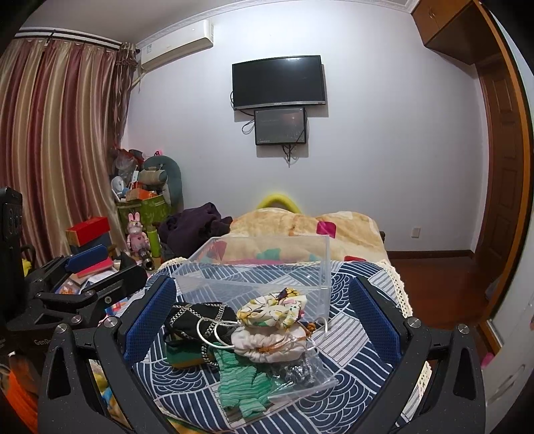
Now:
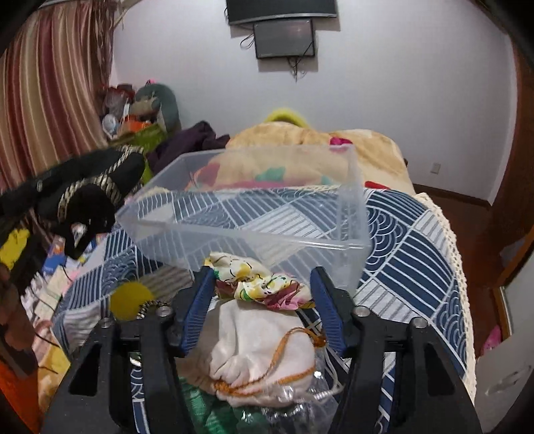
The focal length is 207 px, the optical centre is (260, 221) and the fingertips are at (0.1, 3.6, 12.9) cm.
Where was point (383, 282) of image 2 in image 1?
[347, 313]
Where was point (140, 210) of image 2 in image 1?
[179, 272]
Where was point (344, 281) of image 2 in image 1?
[321, 310]
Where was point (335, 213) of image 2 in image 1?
[317, 278]
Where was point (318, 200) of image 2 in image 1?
[307, 271]
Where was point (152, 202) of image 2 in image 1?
[186, 268]
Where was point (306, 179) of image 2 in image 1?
[298, 257]
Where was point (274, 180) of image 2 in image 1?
[272, 258]
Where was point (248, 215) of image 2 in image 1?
[261, 281]
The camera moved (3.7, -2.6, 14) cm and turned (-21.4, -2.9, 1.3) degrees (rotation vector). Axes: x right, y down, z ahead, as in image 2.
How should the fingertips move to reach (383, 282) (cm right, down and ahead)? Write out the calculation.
Match in image 1: (347, 313)
Lens distortion: too large to triangulate
Depth: about 15.9 cm
Right of the camera: about 11.2 cm
Down from the camera: about 5.6 cm
From the fingertips = (right, down, depth) - fingertips = (11.2, 5.6, 15.9) - (0.1, 3.6, 12.9) = (11.1, 2.0, 3.0) cm
Between the fingers? no
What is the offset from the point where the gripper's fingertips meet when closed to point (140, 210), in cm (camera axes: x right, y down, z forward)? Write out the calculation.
Match in image 1: (179, 272)
Lens distortion: too large to triangulate
Depth: about 23.4 cm
Right of the camera: about -15.5 cm
Down from the camera: about -1.4 cm
From the fingertips = (right, down, depth) - fingertips = (-15.5, -1.4, 23.4) - (0.1, 3.6, 12.9) = (-15.6, -5.0, 10.5) cm
Between the fingers? no
